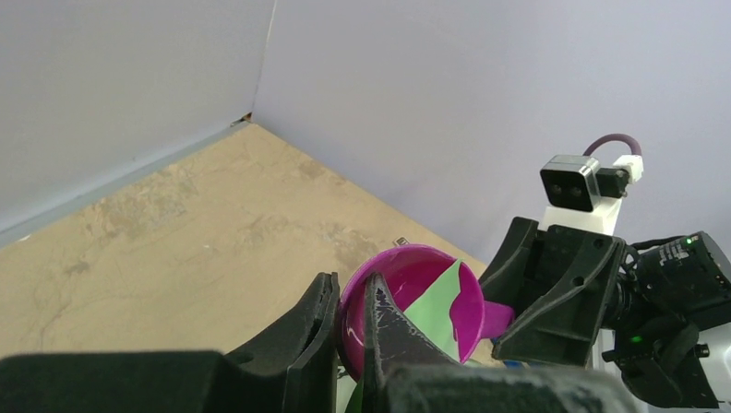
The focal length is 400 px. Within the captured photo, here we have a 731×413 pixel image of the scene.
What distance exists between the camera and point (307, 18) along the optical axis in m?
0.662

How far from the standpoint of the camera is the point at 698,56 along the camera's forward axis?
1.542 feet

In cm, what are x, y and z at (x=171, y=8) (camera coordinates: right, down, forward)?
(-24.3, -24.7, 50.2)

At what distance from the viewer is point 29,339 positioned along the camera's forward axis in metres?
0.369

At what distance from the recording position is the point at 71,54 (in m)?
0.422

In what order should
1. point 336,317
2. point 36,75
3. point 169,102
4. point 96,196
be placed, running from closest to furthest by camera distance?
point 336,317, point 36,75, point 96,196, point 169,102

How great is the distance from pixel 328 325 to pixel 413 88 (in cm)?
59.4

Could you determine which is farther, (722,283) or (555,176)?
(555,176)

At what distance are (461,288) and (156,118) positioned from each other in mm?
543

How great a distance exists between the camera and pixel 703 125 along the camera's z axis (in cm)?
49.7

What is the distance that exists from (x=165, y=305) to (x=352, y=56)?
0.465 metres

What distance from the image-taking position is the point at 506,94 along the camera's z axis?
0.583m

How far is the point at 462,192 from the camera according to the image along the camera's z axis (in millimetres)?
685

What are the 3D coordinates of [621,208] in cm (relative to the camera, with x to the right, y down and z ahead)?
(38.8, 0.3, 58.7)

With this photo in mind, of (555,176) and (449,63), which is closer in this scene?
(555,176)

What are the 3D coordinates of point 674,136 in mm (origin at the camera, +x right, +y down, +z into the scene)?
(412, -93, 517)

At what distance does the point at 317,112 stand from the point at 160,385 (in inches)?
28.77

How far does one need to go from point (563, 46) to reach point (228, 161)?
0.523 m

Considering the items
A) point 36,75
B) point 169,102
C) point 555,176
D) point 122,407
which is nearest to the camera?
point 122,407

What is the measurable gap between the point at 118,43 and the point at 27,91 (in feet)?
0.359

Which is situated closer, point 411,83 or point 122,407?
point 122,407

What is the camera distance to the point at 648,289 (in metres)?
0.271

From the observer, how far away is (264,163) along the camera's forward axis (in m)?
0.681
